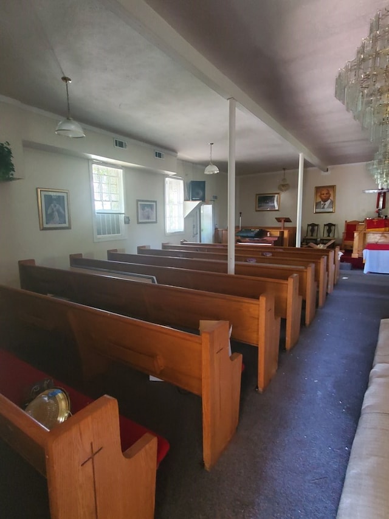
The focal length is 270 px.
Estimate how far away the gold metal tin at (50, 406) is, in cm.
100.8
